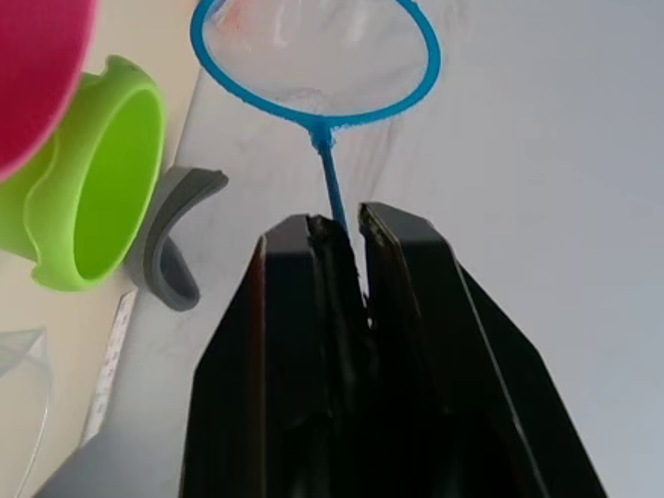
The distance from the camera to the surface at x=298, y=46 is 177 millimetres.
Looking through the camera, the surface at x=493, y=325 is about 67 millimetres away.
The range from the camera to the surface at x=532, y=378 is 64 millimetres.
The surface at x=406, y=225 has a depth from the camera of 78 millimetres.
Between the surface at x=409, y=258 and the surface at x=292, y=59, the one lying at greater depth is the surface at x=292, y=59.
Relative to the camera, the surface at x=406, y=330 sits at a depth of 66 millimetres.
